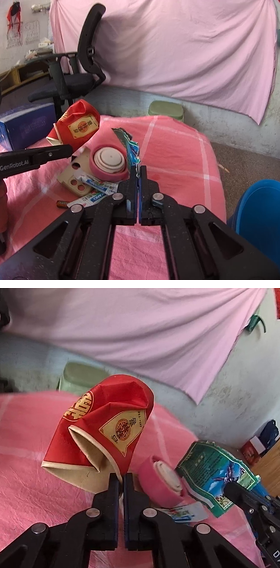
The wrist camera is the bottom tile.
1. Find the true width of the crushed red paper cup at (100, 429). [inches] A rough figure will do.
I'd estimate 2in.
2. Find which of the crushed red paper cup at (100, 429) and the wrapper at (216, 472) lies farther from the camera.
That's the wrapper.
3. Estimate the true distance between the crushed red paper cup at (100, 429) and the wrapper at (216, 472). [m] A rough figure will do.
My estimate is 0.13m.
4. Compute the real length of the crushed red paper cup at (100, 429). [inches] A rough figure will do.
Probably 4in.
